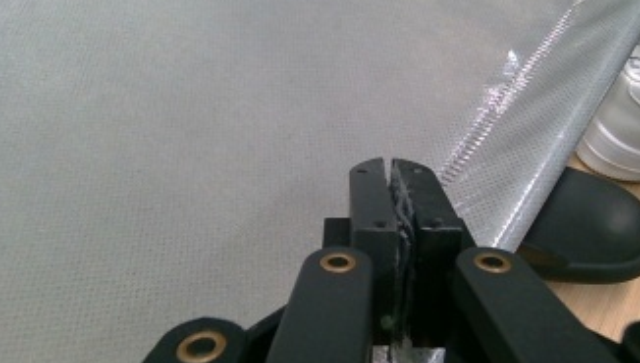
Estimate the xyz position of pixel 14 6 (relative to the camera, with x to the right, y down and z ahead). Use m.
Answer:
(-0.104, -0.060, 0.153)

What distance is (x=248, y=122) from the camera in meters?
0.139

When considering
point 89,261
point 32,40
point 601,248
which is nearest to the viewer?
point 89,261

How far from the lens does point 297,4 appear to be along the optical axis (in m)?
0.158

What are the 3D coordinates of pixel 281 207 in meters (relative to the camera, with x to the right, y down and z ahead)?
(-0.011, 0.008, 0.128)

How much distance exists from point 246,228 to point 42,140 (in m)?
0.068

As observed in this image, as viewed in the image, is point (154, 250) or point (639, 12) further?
point (639, 12)

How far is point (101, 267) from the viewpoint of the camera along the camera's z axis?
11.9cm

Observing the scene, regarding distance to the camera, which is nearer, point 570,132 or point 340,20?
point 570,132

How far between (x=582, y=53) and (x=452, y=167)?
65 millimetres

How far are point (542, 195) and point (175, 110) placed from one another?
0.113 meters

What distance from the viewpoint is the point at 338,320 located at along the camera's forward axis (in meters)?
0.059

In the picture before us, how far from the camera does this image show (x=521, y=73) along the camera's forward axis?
0.145m

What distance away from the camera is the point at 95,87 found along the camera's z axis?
0.141m

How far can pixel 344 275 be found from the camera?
69 mm

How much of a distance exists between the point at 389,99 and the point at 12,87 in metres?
0.120

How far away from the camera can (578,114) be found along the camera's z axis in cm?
12.4

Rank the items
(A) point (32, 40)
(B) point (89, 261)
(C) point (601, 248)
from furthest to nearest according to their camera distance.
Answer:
(C) point (601, 248) → (A) point (32, 40) → (B) point (89, 261)

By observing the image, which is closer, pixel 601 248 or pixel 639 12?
pixel 639 12

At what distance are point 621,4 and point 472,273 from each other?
0.148 m

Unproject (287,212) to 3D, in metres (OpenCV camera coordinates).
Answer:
(-0.009, 0.009, 0.128)

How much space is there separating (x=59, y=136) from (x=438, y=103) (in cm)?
12.0

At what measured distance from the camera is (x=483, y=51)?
151mm
